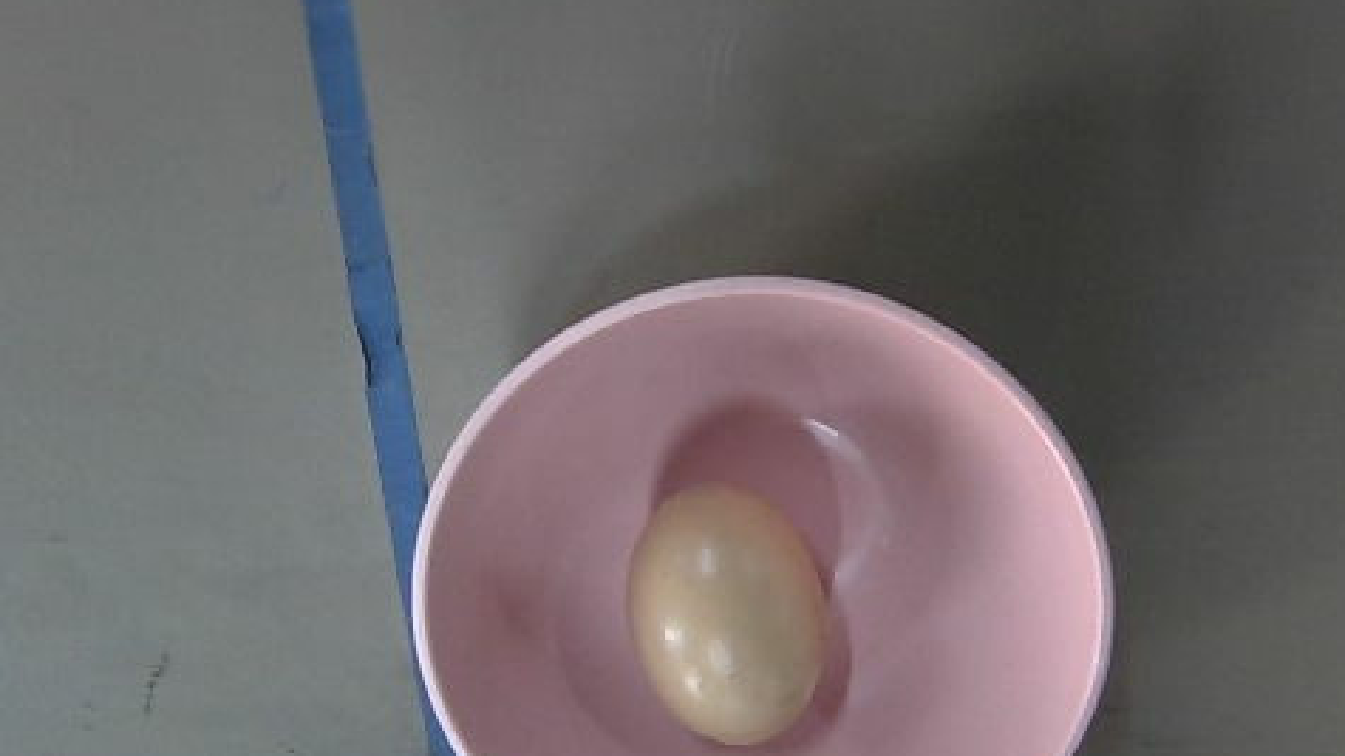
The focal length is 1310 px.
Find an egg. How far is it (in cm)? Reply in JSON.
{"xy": [726, 593], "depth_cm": 27.6}
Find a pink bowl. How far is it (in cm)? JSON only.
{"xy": [941, 505], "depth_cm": 29.1}
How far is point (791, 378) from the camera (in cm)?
28.3
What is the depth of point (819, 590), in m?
0.29
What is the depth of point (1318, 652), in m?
0.32
